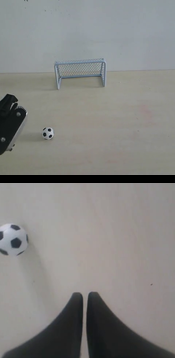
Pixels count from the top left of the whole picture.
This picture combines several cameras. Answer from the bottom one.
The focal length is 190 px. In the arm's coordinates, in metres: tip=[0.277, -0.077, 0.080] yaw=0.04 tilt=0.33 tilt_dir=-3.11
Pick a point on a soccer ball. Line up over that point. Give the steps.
Soccer ball: pixel (10, 239)
Spot straight below the gripper: (116, 264)
Offset right in the picture ≈ -0.105 m
Offset up in the picture ≈ 0.025 m
Picture right, in the arm's axes = (cos(yaw), sin(yaw)) = (cos(0.04), sin(0.04)) = (0.999, 0.040)
Picture up, in the arm's axes = (-sin(yaw), cos(yaw)) = (-0.040, 0.999)
Move = offset right × picture right + offset up × picture up = -0.105 × (0.999, 0.040) + 0.025 × (-0.040, 0.999) = (-0.106, 0.021) m
Goal = tip + move = (0.277, -0.077) + (-0.106, 0.021) = (0.171, -0.056) m
Length of the move = √((-0.106)² + 0.021²) = 0.108 m
Lined up already (within 0.02 m)? 0.108 ≥ 0.02, so no
